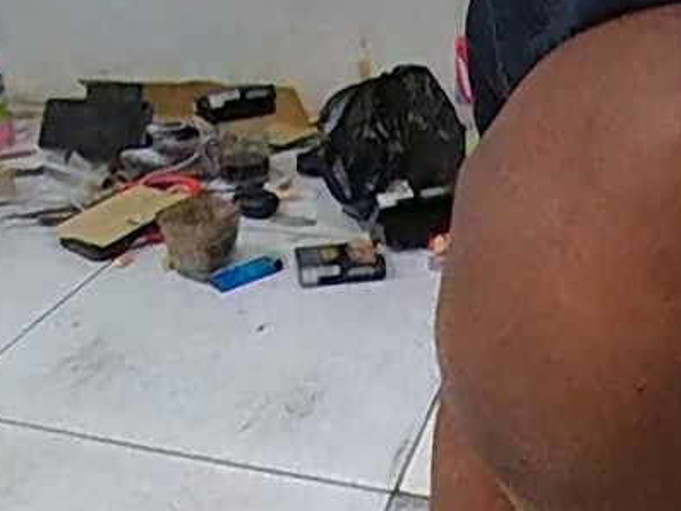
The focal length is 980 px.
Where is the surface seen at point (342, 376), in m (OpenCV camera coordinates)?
(0.001, 0.103, 0.835)

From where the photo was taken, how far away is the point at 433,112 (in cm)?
114.0

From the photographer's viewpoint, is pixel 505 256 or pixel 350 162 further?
pixel 350 162

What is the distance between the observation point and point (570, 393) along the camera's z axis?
0.216 m

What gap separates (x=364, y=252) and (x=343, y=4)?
632mm

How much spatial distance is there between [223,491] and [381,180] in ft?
1.649

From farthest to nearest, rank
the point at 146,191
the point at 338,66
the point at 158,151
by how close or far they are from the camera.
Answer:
the point at 338,66 → the point at 158,151 → the point at 146,191

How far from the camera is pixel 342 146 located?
3.572 feet

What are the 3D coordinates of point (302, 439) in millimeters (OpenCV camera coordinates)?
(-29, 143, 760)

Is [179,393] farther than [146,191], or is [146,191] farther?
[146,191]

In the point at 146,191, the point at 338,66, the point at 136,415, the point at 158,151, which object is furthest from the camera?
the point at 338,66

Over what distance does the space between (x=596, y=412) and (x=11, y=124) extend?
4.803ft

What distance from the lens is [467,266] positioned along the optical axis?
23.5 cm

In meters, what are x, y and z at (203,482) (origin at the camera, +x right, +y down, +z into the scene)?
(-0.101, 0.167, 0.718)

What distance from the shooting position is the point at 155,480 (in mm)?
727

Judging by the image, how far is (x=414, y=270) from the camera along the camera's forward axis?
1.008 m

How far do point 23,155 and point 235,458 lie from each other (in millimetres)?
855

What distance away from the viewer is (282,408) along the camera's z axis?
2.613ft

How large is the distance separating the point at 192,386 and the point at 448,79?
49.2cm

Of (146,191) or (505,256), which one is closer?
(505,256)

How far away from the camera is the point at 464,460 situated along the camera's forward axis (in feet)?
1.436

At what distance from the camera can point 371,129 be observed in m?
1.109
